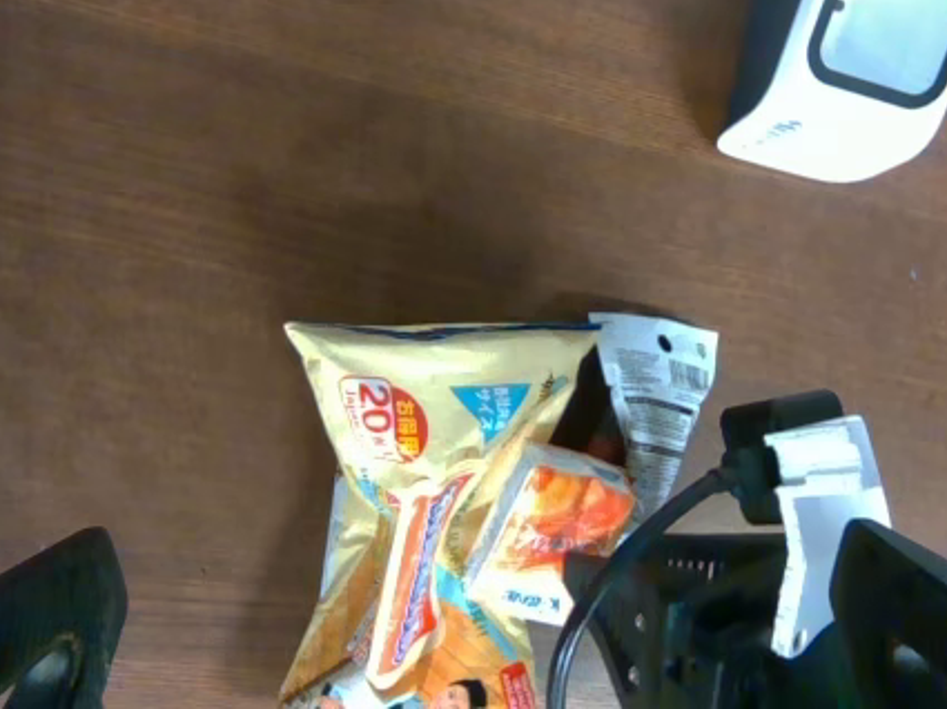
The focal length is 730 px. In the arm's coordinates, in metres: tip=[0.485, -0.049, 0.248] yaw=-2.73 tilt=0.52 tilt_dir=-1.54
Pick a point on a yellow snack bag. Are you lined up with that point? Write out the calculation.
Yellow snack bag: at (444, 395)
Spot straight below the gripper: (380, 409)
Offset right in the picture ≈ 0.026 m
Offset up in the picture ≈ 0.004 m
Picture right, in the arm's axes = (cos(yaw), sin(yaw)) = (cos(-2.73), sin(-2.73)) = (-0.916, -0.400)
Picture up, in the arm's axes = (-sin(yaw), cos(yaw)) = (0.400, -0.916)
Move = offset right × picture right + offset up × picture up = 0.026 × (-0.916, -0.400) + 0.004 × (0.400, -0.916) = (-0.022, -0.014) m
Goal = tip + move = (0.485, -0.049) + (-0.022, -0.014) = (0.463, -0.063) m
Length of the move = √((-0.022)² + (-0.014)²) = 0.026 m
Lined up (within 0.02 m)? 0.026 ≥ 0.02, so no
